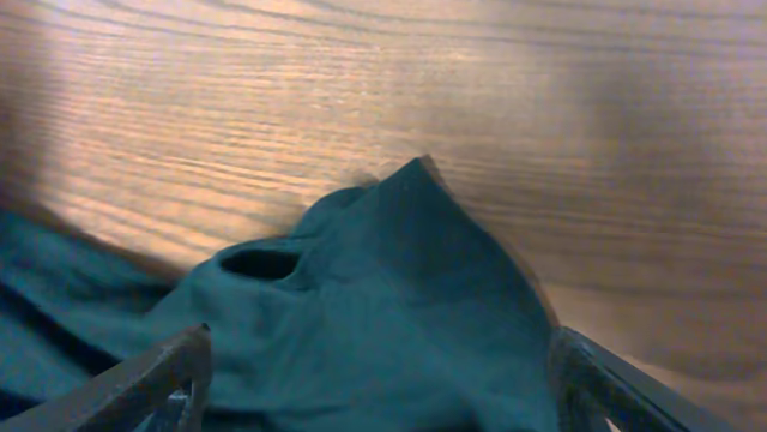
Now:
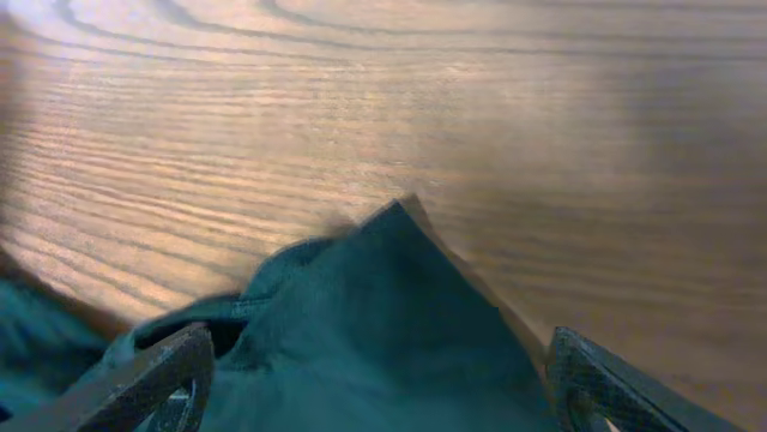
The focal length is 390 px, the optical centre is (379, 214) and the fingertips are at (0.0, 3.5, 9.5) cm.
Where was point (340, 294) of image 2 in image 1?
[376, 231]
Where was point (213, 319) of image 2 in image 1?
[272, 251]
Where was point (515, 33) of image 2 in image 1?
[512, 26]
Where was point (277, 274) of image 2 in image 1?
[321, 216]
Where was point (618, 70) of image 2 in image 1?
[592, 60]
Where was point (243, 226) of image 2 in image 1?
[279, 182]
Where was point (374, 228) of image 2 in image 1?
[396, 181]
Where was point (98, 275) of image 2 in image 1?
[144, 227]
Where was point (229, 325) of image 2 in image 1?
[286, 256]
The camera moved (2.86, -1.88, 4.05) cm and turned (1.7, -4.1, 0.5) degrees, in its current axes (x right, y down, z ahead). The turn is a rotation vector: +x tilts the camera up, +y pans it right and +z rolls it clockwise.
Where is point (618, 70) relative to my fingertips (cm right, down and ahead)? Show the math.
Same point in image 1: (592, 60)
Lens distortion: small
With the camera's turn undone = (592, 60) rotated by (-1.7, 4.1, -0.5) degrees = (626, 65)
Disparity in x = 626 - 618 = 8 px, too small to triangulate
Estimated depth ≈ 18.4 cm
Right of the camera ≈ 11.4 cm
Down from the camera ≈ -6.9 cm
From the fingertips = (right, down, depth) - fingertips = (11.4, -6.9, 18.4) - (0.0, 3.5, 9.5) = (11.4, -10.4, 8.9) cm
Between the fingers? no
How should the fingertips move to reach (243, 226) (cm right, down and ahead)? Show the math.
Same point in image 1: (279, 182)
Lens distortion: small
With the camera's turn undone = (279, 182) rotated by (-1.7, 4.1, -0.5) degrees = (308, 195)
Disparity in x = 308 - 243 = 65 px
Pixels from centre = 308 - 379 = -71 px
Depth = (focal length · move right - pixels from centre · move ahead) / disparity = (390 · 2.86 - (-71) · 4.05) / 65 = (1115.4 - (-287.55)) / 65 = 1402.95 / 65 = 21.6 cm
Right of the camera = (x - centre x) · depth / focal length = (243 - 379) · 21.6 / 390 = -7.5 cm
Down from the camera = (y - centre y) · depth / focal length = (226 - 214) · 21.6 / 390 = 0.7 cm
From the fingertips = (right, down, depth) - fingertips = (-7.5, 0.7, 21.6) - (0.0, 3.5, 9.5) = (-7.5, -2.8, 12.1) cm
Between the fingers? no
